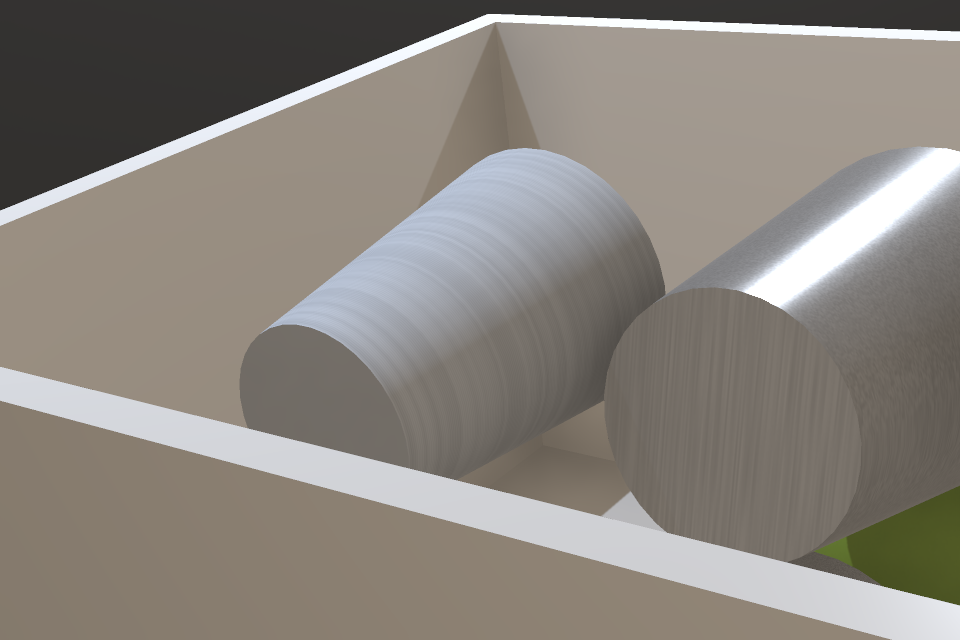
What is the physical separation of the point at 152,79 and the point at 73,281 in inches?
19.68

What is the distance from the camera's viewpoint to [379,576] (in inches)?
10.28

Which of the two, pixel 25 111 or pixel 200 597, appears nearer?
pixel 200 597

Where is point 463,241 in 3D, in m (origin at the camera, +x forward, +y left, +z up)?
(0.346, 0.004, 0.017)

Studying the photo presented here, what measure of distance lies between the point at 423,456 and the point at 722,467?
0.212ft

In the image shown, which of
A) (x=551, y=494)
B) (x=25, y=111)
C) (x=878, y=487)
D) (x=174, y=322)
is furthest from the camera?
(x=25, y=111)

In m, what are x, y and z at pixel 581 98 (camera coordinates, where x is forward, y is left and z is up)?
(0.560, -0.035, 0.076)

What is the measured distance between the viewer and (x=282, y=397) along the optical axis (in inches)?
13.20

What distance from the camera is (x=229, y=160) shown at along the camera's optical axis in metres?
0.47

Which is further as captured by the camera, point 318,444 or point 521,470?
point 521,470

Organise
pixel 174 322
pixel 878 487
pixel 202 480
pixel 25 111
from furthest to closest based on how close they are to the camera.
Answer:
pixel 25 111 > pixel 174 322 > pixel 878 487 > pixel 202 480

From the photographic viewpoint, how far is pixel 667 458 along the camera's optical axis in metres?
0.35

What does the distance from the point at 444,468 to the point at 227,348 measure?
17.0 cm

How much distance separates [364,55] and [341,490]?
2.273 ft

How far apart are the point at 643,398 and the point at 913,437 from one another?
0.06m

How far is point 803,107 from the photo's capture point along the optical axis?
1.676 ft

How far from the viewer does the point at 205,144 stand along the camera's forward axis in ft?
1.53

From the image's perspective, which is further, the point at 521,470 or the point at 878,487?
the point at 521,470

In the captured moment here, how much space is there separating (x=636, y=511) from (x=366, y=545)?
0.33 meters

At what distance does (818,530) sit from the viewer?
12.97 inches

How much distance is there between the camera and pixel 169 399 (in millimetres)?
469

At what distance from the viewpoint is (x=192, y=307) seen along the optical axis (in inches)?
18.57

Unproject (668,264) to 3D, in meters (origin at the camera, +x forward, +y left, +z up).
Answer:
(0.565, -0.066, 0.019)
